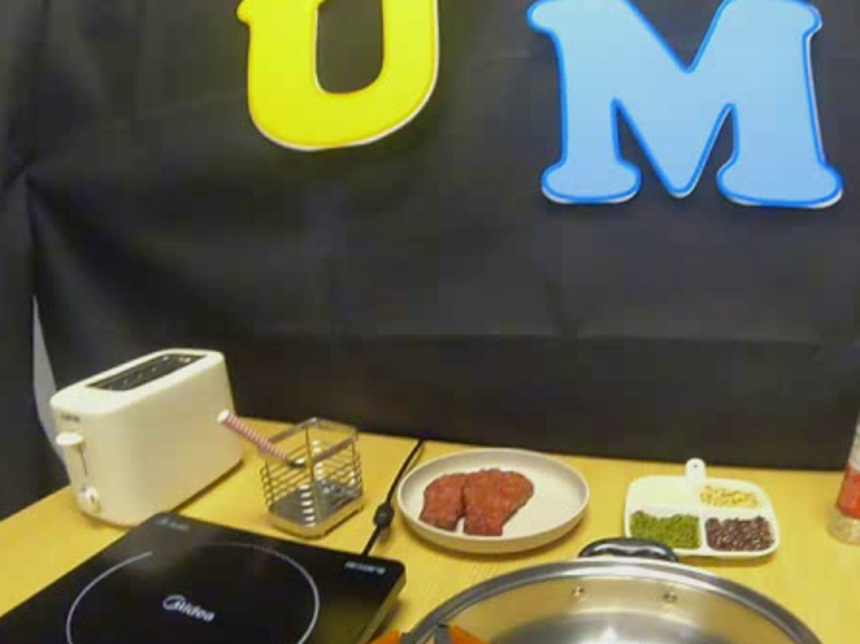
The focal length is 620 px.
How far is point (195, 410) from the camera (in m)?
0.679
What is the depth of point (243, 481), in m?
0.725
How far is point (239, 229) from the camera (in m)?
0.856
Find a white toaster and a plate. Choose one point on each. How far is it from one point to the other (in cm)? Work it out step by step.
White toaster: pixel (147, 448), depth ≈ 61.3 cm
Plate: pixel (549, 516), depth ≈ 62.1 cm
Offset in the image plane ≈ 43.4 cm
Depth offset = 62.1 - 61.3 = 0.8 cm
Total distance = sqrt(offset in the image plane^2 + depth offset^2) = sqrt(43.4^2 + 0.8^2) = 43.4 cm
